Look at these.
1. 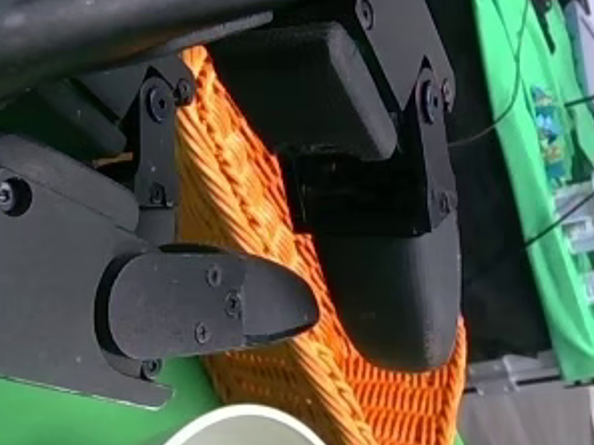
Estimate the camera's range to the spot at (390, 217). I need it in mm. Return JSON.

{"result_mm": 136}

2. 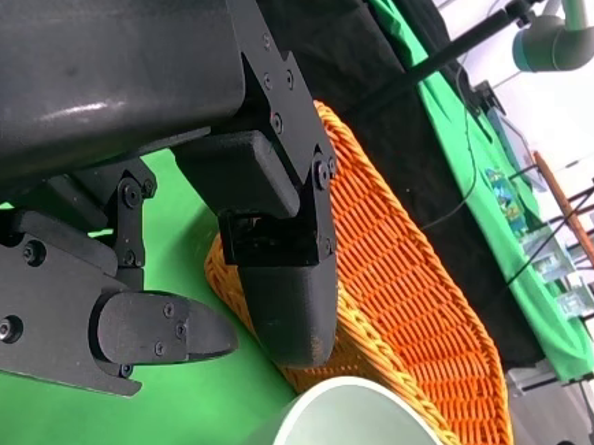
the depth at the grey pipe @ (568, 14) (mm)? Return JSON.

{"result_mm": 1271}

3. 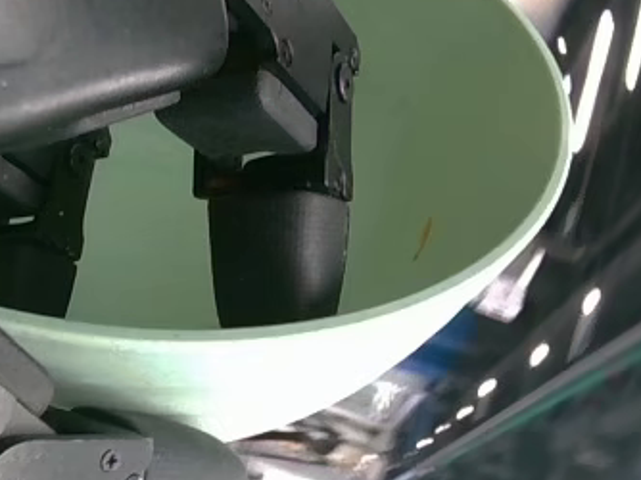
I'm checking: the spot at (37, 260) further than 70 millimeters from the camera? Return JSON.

{"result": true}

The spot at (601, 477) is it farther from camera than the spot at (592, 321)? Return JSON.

{"result": false}

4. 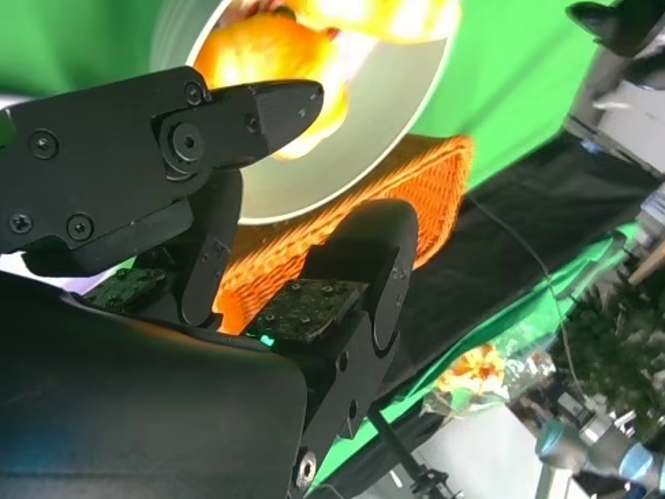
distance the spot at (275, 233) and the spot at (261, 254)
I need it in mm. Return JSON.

{"result_mm": 21}

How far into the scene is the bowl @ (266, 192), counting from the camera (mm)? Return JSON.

{"result_mm": 369}

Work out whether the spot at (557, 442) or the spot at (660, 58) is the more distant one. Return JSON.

{"result": "spot at (557, 442)"}

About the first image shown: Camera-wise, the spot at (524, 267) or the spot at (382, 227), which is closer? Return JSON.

{"result": "spot at (382, 227)"}

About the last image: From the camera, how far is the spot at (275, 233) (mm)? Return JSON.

{"result_mm": 411}

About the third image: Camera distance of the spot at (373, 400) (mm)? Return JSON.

{"result_mm": 6044}

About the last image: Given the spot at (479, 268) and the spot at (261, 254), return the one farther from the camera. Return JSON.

{"result": "spot at (479, 268)"}

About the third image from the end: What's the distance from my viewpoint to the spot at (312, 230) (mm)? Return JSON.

{"result_mm": 142}

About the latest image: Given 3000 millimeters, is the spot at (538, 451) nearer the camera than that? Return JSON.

{"result": true}

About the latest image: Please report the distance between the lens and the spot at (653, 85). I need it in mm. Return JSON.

{"result_mm": 325}

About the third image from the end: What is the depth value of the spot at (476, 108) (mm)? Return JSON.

{"result_mm": 1257}

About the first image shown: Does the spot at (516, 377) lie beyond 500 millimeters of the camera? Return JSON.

{"result": true}

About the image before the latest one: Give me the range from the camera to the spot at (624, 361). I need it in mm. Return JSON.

{"result_mm": 4287}

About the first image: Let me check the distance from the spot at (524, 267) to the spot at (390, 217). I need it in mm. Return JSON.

{"result_mm": 946}

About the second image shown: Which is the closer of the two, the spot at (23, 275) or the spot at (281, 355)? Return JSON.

{"result": "spot at (23, 275)"}

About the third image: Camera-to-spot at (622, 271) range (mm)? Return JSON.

{"result_mm": 4650}

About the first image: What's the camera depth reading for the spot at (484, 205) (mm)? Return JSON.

{"result_mm": 1005}

